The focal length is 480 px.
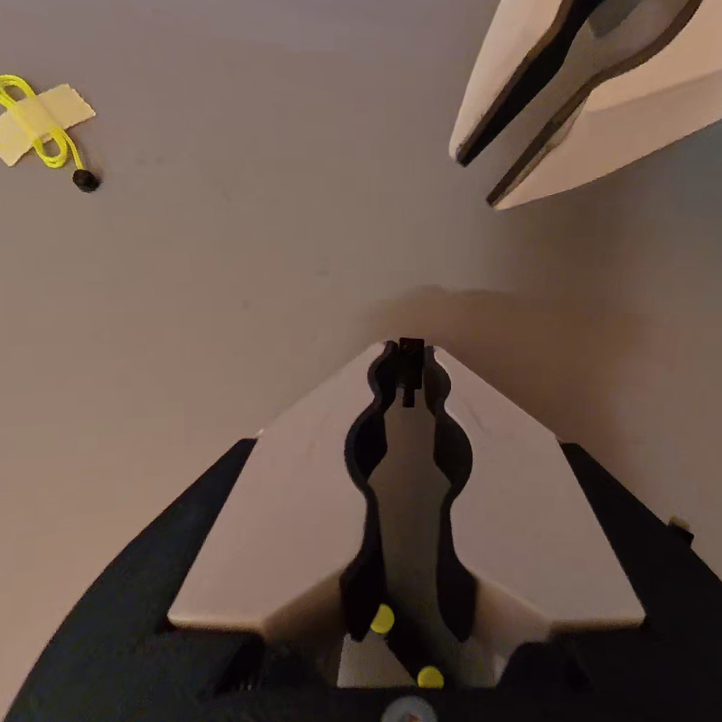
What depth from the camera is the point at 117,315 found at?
0.175 m

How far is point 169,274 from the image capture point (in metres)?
0.179

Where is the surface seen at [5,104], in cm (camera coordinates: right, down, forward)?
(-11.9, -8.7, 19.0)

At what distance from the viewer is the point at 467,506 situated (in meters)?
0.078

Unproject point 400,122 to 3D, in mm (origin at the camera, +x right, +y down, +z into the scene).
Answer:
(17, -92, 194)

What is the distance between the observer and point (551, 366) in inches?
6.70

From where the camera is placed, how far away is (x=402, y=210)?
0.607 feet

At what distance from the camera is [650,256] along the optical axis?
180 millimetres

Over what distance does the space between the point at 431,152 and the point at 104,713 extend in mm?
190

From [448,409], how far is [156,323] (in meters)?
0.115

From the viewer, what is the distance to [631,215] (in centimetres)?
18.4

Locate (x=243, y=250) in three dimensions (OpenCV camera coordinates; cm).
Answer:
(-4.0, -3.8, 18.1)

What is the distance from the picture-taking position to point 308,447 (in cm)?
9.5

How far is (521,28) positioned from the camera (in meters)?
0.090
